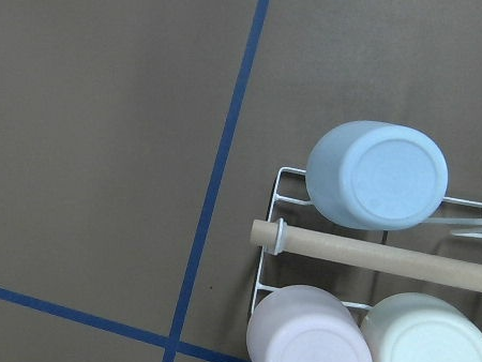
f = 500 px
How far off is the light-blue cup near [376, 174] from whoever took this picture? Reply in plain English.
In this image, the depth of the light-blue cup near [376, 174] is roughly 0.269 meters.
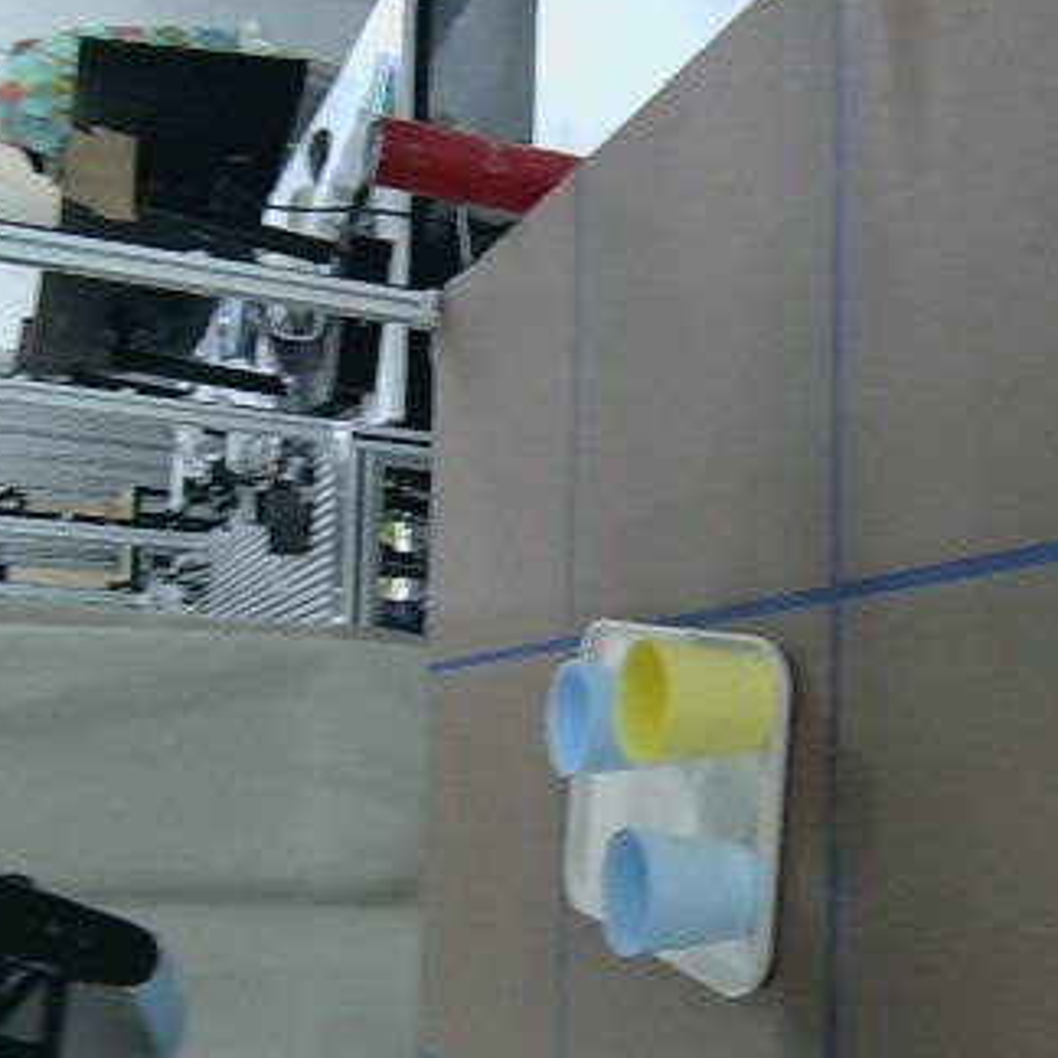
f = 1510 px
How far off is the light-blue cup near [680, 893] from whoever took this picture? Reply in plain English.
In this image, the depth of the light-blue cup near [680, 893] is roughly 0.867 meters.
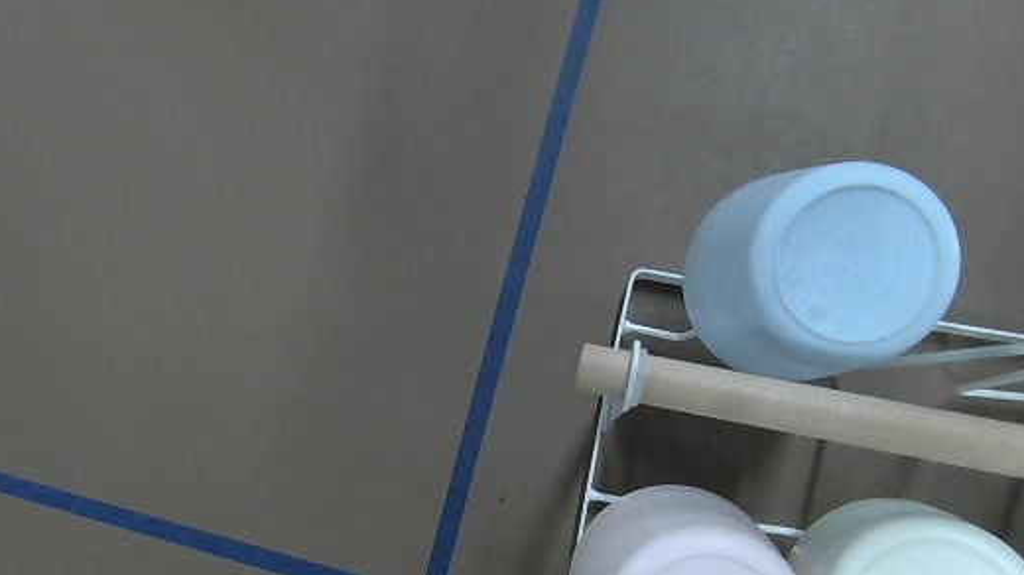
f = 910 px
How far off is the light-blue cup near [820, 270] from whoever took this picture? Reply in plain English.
In this image, the depth of the light-blue cup near [820, 270] is roughly 0.255 meters.
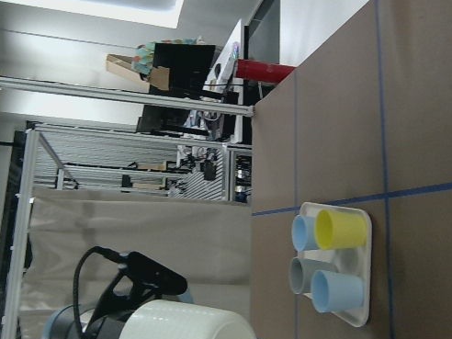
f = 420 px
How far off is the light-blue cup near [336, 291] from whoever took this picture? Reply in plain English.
In this image, the depth of the light-blue cup near [336, 291] is roughly 0.758 meters.
